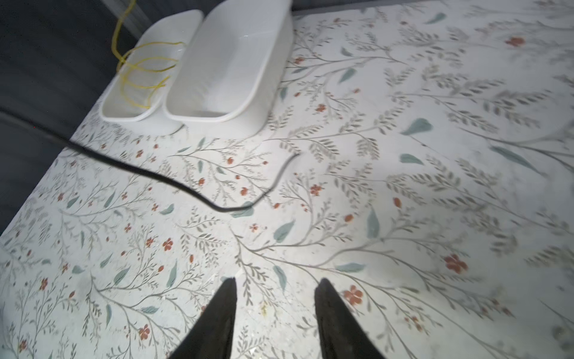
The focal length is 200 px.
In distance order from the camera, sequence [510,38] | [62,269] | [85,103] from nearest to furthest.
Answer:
[510,38] < [62,269] < [85,103]

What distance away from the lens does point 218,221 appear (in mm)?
270

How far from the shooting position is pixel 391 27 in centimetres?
29.5

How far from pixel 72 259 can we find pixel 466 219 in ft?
1.785

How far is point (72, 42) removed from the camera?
0.513 metres

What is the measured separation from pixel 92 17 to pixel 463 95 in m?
0.830

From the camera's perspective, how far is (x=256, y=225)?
24.9 centimetres

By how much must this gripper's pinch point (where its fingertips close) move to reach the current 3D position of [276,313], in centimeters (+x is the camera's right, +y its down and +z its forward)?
(0.1, 8.2, 11.1)

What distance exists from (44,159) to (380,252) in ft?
2.534

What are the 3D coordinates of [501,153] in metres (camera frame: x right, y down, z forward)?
(0.216, -0.020, 0.193)

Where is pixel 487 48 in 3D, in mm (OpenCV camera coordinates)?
(247, -138, 235)

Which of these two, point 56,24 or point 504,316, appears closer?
point 504,316

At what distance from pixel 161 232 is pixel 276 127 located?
221 millimetres

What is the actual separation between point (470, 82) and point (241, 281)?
335mm

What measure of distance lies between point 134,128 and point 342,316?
1.346 feet

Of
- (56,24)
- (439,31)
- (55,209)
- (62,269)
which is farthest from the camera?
(56,24)

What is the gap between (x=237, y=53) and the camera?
39.2 centimetres

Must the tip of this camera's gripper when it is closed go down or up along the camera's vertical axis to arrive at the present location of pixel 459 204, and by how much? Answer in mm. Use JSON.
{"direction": "up", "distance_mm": 25}

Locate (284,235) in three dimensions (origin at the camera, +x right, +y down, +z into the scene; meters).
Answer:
(0.009, 0.065, 0.233)

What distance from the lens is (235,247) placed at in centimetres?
24.8

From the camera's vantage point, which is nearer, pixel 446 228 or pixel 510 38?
pixel 446 228

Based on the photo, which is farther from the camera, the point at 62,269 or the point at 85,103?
the point at 85,103

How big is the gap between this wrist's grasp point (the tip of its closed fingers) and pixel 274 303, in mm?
137

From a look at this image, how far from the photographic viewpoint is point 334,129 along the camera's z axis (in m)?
0.264

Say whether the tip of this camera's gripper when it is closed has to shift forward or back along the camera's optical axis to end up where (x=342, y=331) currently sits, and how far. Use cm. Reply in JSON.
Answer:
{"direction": "back", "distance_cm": 2.7}

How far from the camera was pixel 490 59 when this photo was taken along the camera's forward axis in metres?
0.229

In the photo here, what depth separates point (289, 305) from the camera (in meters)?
0.204
